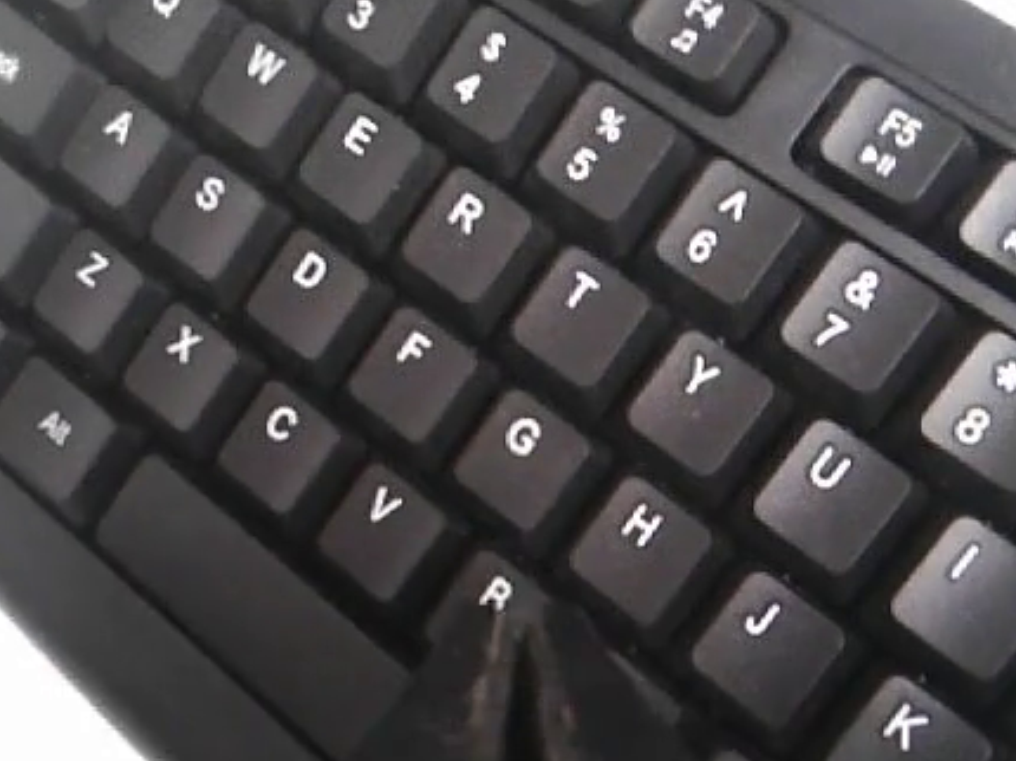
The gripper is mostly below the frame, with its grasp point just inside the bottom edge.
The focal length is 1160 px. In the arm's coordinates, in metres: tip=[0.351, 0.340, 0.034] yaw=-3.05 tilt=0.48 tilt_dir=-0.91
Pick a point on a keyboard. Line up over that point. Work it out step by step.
Keyboard: pixel (298, 282)
Where the gripper would land: (571, 702)
Gap right in the image ≈ -0.040 m
Gap up in the image ≈ 0.054 m
Image right, in the arm's axes = (cos(yaw), sin(yaw)) = (cos(-3.05), sin(-3.05)) = (-0.996, -0.091)
Image up, in the arm's axes = (-sin(yaw), cos(yaw)) = (0.091, -0.996)
Move = gap right * image right + gap up * image up = -0.040 * (-0.996, -0.091) + 0.054 * (0.091, -0.996) = (0.045, -0.050) m
Target = tip + move = (0.351, 0.340) + (0.045, -0.050) = (0.396, 0.290) m
Length of the move = sqrt(0.045^2 + (-0.050)^2) = 0.067 m
Lined up before the move (within 0.02 m)? 0.067 >= 0.02, so no
